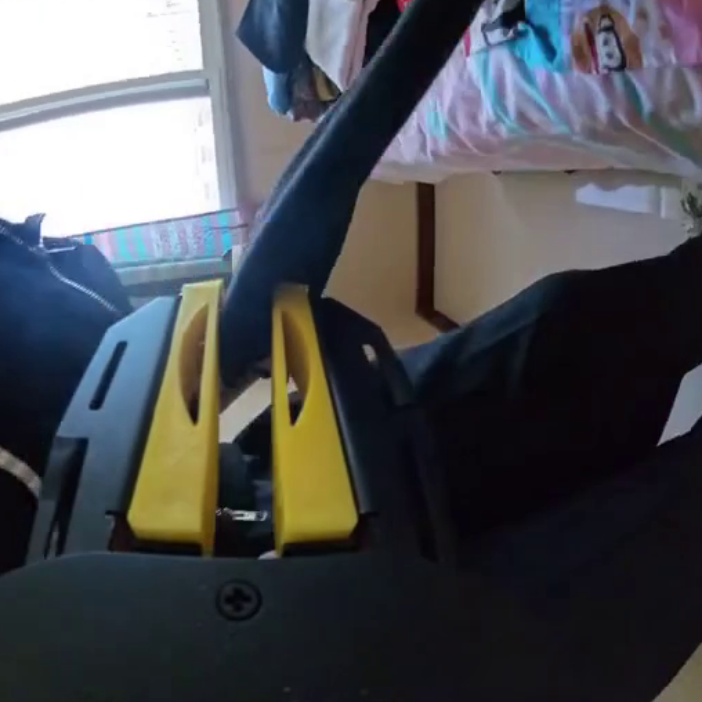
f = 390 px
Query: Depth of the spot at pixel [286, 46] from the viewer in centimetres? Leave out the unit.
Result: 60.5
Query: depth of the spot at pixel [477, 601]
Measure in centimetres. Leave out the unit.
Result: 5.4
Query: Tell me if the spot at pixel [473, 141] is nearer to the camera than 20cm.
Result: no
